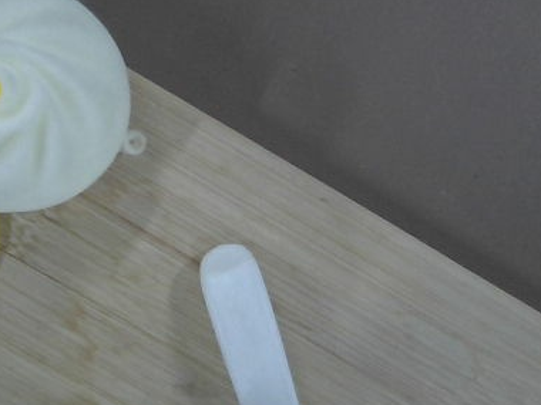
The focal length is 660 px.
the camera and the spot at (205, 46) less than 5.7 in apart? No.
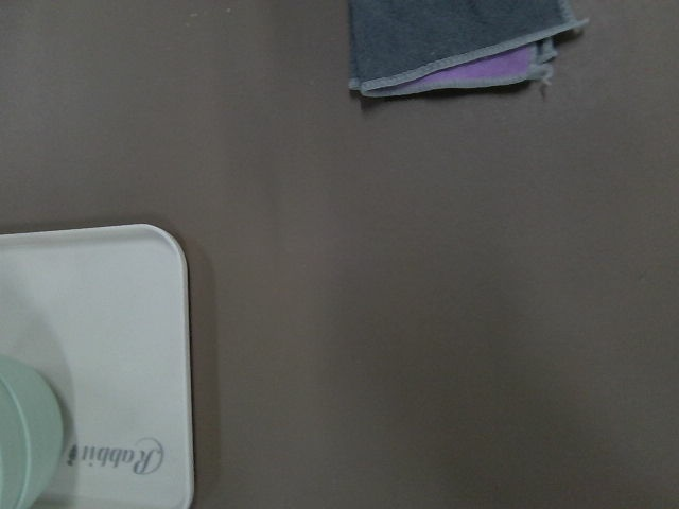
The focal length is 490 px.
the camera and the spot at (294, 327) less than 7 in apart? No.
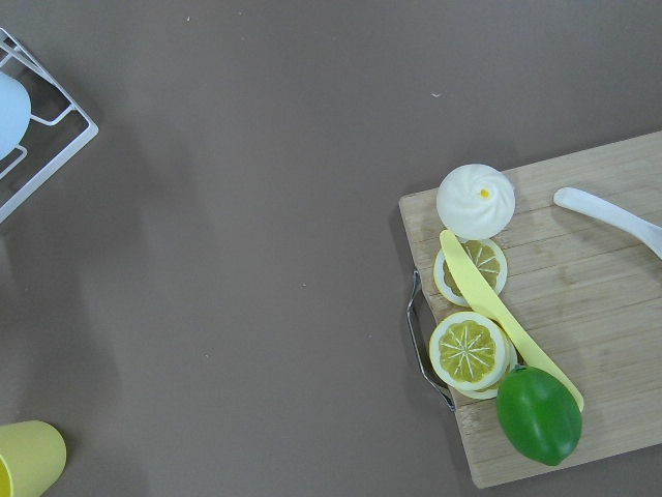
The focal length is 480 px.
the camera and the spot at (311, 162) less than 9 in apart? No.
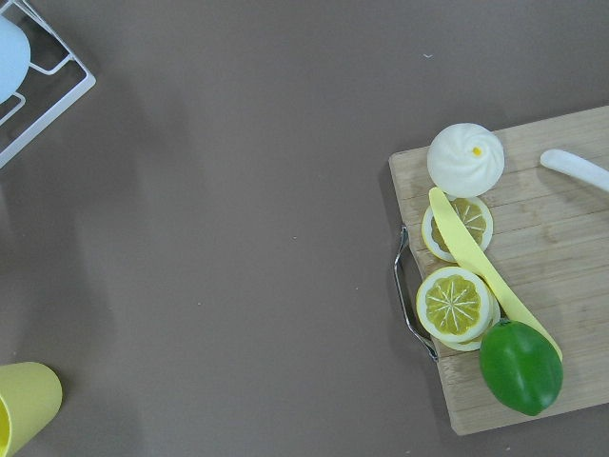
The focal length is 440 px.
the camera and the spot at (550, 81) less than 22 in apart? Yes.
